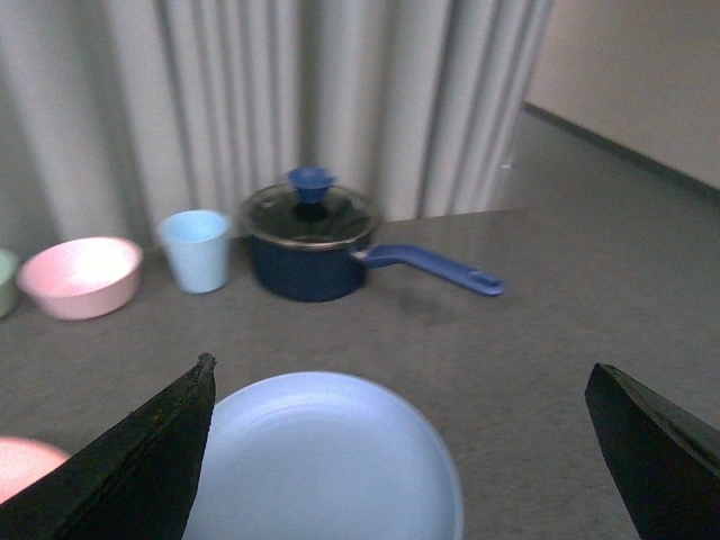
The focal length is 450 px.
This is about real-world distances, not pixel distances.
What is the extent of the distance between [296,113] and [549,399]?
45.8 cm

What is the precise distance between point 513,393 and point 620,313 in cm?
23.6

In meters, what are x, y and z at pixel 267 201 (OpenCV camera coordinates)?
(-0.122, -0.096, 0.586)

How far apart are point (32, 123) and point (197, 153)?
172 millimetres

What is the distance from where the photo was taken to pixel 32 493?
0.062 m

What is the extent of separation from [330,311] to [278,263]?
86 mm

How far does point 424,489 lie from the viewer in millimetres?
358

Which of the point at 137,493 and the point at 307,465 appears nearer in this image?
the point at 137,493

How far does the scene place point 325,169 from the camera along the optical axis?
2.197 feet

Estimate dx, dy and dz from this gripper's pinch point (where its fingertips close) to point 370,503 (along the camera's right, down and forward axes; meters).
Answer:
(0.000, 0.157, 0.250)

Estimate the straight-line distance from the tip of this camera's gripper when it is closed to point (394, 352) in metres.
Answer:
0.402

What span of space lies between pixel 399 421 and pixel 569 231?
0.534 m

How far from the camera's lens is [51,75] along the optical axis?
461 millimetres

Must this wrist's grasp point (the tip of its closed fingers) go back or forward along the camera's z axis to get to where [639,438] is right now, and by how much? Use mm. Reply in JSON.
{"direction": "back", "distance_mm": 18}

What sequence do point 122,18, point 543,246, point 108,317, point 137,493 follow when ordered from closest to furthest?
point 137,493 → point 122,18 → point 108,317 → point 543,246

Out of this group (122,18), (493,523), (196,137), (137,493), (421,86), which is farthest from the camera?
(421,86)

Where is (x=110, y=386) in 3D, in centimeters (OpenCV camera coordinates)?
(-24.1, 10.7, 42.8)

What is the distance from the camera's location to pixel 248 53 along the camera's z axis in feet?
1.698

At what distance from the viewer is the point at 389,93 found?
635 millimetres

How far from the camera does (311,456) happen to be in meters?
0.379

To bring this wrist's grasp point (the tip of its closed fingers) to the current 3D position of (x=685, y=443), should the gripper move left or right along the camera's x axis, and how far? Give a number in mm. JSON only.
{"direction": "right", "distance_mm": 45}

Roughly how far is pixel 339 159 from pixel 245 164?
0.134 m

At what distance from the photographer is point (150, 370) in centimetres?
44.9

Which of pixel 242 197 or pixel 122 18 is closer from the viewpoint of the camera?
pixel 122 18

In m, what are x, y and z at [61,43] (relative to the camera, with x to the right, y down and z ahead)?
(-0.308, -0.239, 0.457)

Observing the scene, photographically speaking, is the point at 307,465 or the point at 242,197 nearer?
the point at 307,465

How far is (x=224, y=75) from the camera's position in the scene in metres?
0.520
